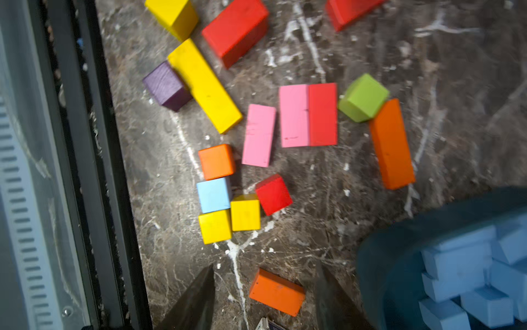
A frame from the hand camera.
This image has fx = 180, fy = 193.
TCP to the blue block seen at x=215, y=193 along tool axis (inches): 3.7
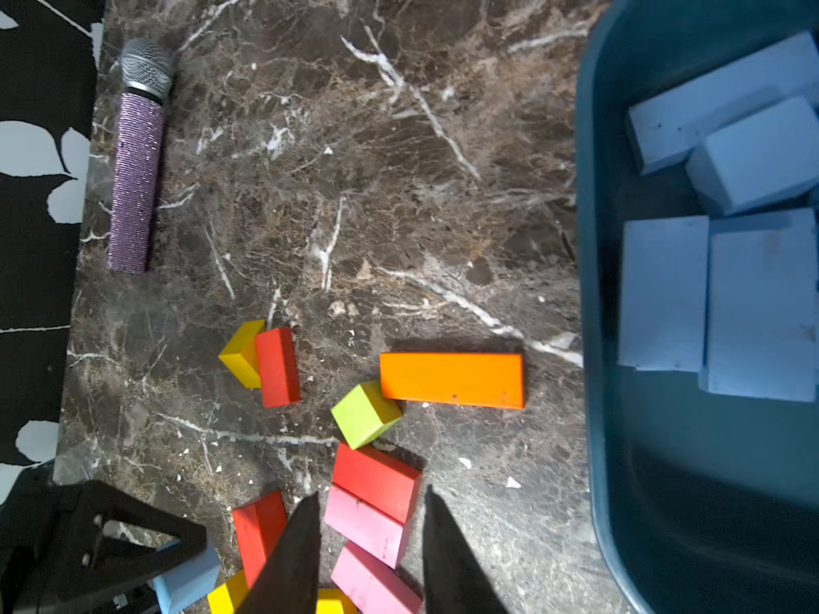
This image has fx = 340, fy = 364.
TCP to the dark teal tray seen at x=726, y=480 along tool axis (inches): 1.8
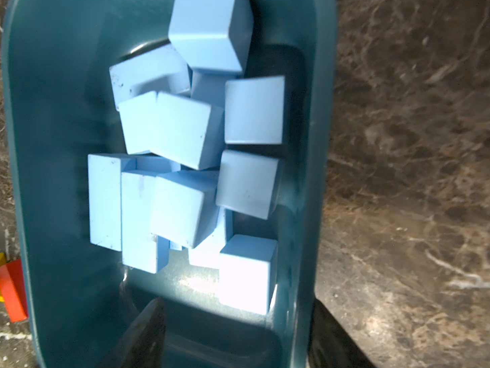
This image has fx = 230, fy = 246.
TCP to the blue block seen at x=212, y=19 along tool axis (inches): 2.3
